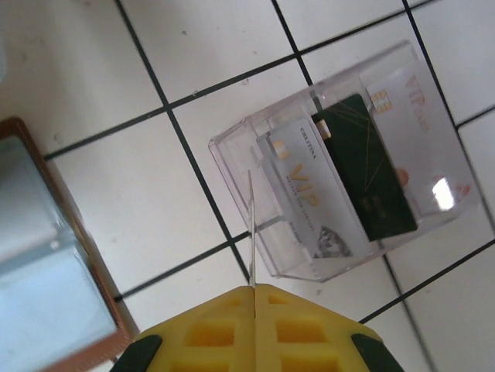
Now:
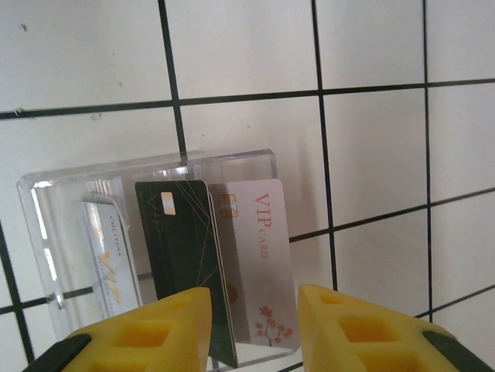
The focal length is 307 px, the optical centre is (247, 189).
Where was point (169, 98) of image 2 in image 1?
[292, 52]
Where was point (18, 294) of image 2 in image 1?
[229, 231]
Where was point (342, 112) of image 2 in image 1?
[432, 20]
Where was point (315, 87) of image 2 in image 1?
[402, 7]
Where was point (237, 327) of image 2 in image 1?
[416, 202]
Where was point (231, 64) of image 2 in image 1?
[329, 11]
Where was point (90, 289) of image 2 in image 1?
[278, 217]
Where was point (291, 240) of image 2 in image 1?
hidden
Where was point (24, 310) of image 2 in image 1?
[236, 243]
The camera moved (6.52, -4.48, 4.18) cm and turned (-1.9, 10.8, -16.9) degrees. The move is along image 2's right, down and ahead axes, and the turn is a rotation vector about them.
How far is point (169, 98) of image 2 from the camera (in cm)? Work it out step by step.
In image 1: (292, 52)
Lens distortion: small
Corrected for the turn = (292, 52) rotated by (1.9, -10.8, 16.9) degrees = (274, 53)
Parallax in x = 274 - 169 = 105 px
Pixels from centre = 274 - 247 = 27 px
Depth = (focal length × move right - pixels from centre × move ahead) / parallax = (307 × 6.52 - 27 × 4.18) / 105 = (2001.64 - 112.86) / 105 = 1888.78 / 105 = 18.0 cm
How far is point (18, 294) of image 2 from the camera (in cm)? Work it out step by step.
In image 1: (229, 231)
Lens distortion: small
Corrected for the turn = (229, 231) rotated by (1.9, -10.8, 16.9) degrees = (160, 206)
Parallax in x = 160 - 18 = 142 px
Pixels from centre = 160 - 247 = -87 px
Depth = (focal length × move right - pixels from centre × move ahead) / parallax = (307 × 6.52 - (-87) × 4.18) / 142 = (2001.64 - (-363.66)) / 142 = 2365.3 / 142 = 16.7 cm
